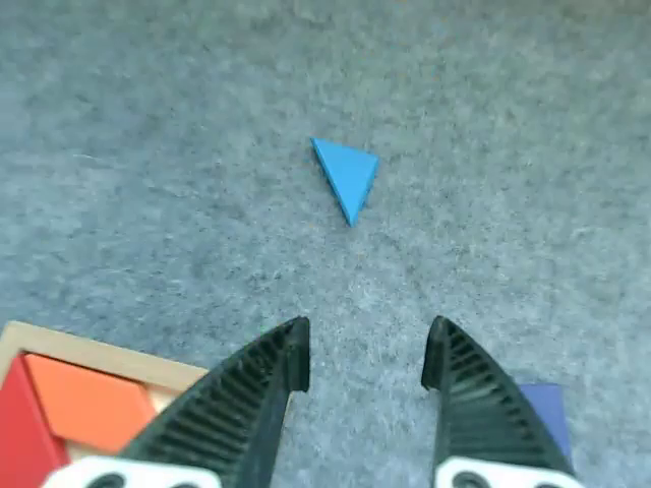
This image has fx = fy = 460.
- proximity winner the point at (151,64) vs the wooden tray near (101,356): The wooden tray near (101,356).
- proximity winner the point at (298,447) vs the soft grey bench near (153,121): The point at (298,447).
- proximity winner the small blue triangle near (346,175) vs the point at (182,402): The point at (182,402).
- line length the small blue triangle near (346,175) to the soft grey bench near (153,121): 10.2 cm.
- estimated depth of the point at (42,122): 22.8 cm.
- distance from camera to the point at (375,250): 20.6 cm.
